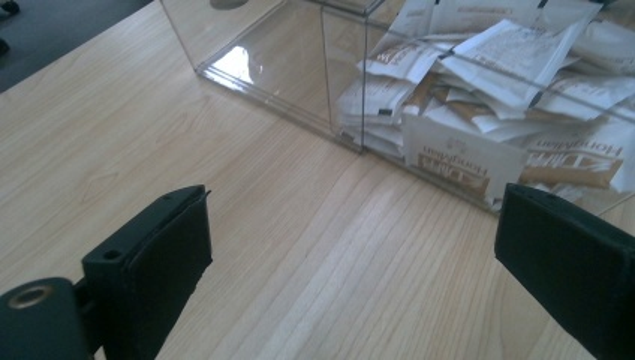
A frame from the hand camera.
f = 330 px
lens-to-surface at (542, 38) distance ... 6.8 inches
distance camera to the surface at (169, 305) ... 2.9 inches
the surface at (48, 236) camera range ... 8.8 inches
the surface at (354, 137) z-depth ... 9.2 inches
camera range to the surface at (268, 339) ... 7.0 inches
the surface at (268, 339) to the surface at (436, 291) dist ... 3.9 inches
